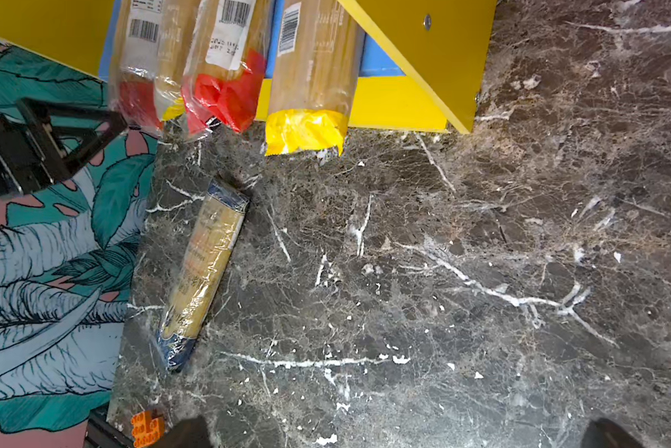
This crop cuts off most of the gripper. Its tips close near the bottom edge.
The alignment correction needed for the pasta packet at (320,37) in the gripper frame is 5.7 centimetres left and 7.6 centimetres up.
